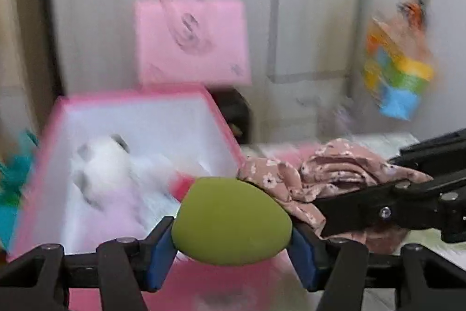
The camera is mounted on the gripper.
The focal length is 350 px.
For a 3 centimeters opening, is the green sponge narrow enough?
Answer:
no
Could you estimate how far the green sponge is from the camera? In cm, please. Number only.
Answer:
13.1
